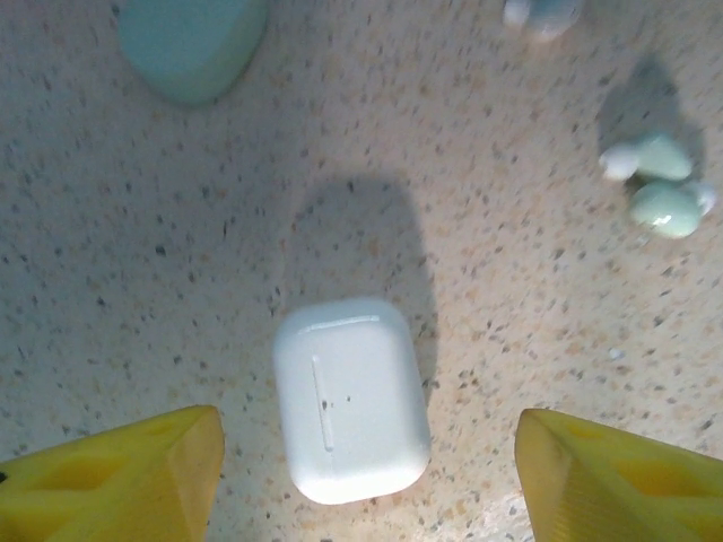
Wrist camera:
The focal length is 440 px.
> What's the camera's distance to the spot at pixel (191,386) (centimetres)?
15.1 centimetres
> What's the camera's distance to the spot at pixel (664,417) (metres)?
0.142 metres
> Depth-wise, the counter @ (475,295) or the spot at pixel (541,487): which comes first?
the spot at pixel (541,487)
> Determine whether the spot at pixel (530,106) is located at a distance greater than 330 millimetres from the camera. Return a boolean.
false
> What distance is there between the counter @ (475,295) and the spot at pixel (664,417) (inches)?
2.8 inches
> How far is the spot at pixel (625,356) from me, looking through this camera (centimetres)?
14.6 centimetres
